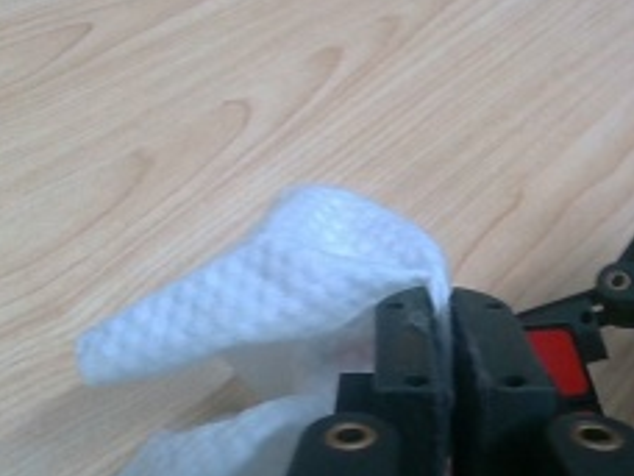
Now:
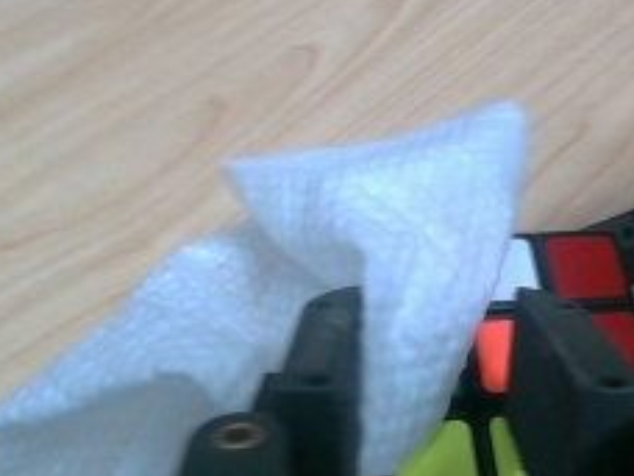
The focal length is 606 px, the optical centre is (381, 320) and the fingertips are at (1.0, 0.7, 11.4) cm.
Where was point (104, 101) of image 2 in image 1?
[13, 149]
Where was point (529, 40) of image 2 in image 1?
[464, 107]
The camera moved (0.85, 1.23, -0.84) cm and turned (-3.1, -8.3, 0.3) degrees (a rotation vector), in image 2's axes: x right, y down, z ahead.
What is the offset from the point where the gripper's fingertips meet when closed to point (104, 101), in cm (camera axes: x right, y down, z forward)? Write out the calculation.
In image 1: (13, 149)
Lens distortion: small
Without the rotation = (13, 149) rotated by (3.1, 8.3, -0.3) degrees = (119, 128)
Parallax in y = 128 - 101 = 27 px
Pixels from centre = 128 - 320 = -192 px
Depth = (focal length · move down - pixels from centre · move ahead) / parallax = (606 · 1.23 - (-192) · (-0.84)) / 27 = (745.38 - 161.28) / 27 = 584.1 / 27 = 21.6 cm
Right of the camera ≈ -10.0 cm
Down from the camera ≈ -7.9 cm
From the fingertips = (right, down, depth) - fingertips = (-10.0, -7.9, 21.6) - (1.0, 0.7, 11.4) = (-11.0, -8.6, 10.2) cm
Would the fingertips close on that exact spot? no
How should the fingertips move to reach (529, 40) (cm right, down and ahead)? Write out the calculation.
In image 1: (464, 107)
Lens distortion: small
Without the rotation = (464, 107) rotated by (3.1, 8.3, -0.3) degrees = (557, 61)
Parallax in x = 557 - 529 = 28 px
Pixels from centre = 557 - 381 = 176 px
Depth = (focal length · move right - pixels from centre · move ahead) / parallax = (606 · 0.85 - 176 · (-0.84)) / 28 = (515.1 - (-147.84)) / 28 = 662.94 / 28 = 23.7 cm
Right of the camera ≈ 5.9 cm
Down from the camera ≈ -11.1 cm
From the fingertips = (right, down, depth) - fingertips = (5.9, -11.1, 23.7) - (1.0, 0.7, 11.4) = (4.9, -11.8, 12.3) cm
Would the fingertips close on that exact spot? no
